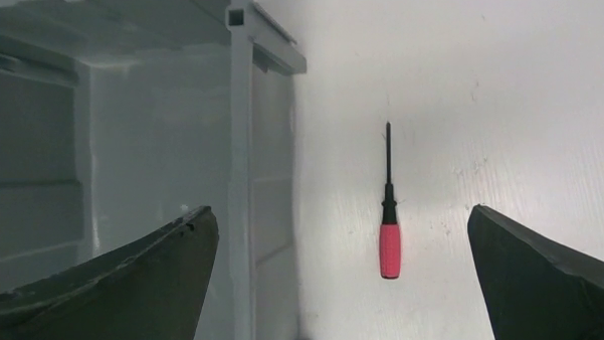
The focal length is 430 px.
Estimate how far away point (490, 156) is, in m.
0.445
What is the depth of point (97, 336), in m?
0.076
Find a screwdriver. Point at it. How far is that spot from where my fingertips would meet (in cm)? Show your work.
Where the fingertips would meet: pixel (343, 209), depth ~ 14.9 cm
Screwdriver: pixel (389, 229), depth ~ 44.3 cm
Forward = object depth - fingertip depth = 44.3 - 14.9 = 29.4 cm
Right of the fingertips ~ 4.5 cm
Down from the fingertips ~ 5.6 cm
Total distance = sqrt(forward**2 + right**2 + down**2) = sqrt(29.4**2 + 4.5**2 + 5.6**2) = 30.3 cm
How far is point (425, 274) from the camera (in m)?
0.453
